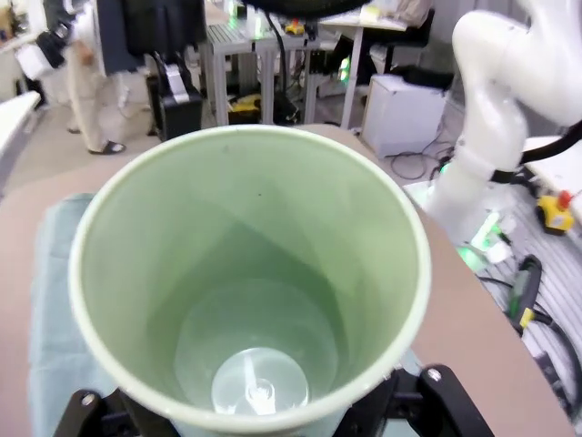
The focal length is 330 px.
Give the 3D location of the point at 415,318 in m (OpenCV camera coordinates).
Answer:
(0.030, 0.021, 0.069)

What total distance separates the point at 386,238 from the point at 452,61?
11.971ft

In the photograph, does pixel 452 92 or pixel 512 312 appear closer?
pixel 512 312

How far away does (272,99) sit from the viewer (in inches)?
73.09

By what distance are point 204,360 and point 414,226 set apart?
0.124 metres

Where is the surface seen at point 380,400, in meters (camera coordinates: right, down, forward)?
(0.028, 0.050, 0.084)

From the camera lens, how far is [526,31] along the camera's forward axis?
12.21 inches

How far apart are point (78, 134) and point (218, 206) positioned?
2814 mm

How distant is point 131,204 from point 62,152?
2.640m

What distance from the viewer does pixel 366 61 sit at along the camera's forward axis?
217.8 centimetres

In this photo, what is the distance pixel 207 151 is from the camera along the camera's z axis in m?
0.110

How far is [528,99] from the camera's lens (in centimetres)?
33.8

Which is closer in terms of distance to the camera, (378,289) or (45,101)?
(378,289)

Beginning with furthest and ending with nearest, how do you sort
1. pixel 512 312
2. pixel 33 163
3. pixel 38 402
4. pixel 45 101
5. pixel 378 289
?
pixel 45 101 → pixel 33 163 → pixel 512 312 → pixel 38 402 → pixel 378 289

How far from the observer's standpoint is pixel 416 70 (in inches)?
67.27

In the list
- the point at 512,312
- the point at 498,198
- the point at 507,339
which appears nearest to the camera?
the point at 507,339

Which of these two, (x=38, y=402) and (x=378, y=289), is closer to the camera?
(x=378, y=289)

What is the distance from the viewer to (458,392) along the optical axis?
0.080 meters

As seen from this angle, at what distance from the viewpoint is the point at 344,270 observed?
12.6 cm

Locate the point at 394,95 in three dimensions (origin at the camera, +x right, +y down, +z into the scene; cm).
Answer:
(64.4, -76.2, 175.4)

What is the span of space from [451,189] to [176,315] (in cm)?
52.4

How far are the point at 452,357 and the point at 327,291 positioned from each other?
8.29 inches

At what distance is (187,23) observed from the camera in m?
0.204
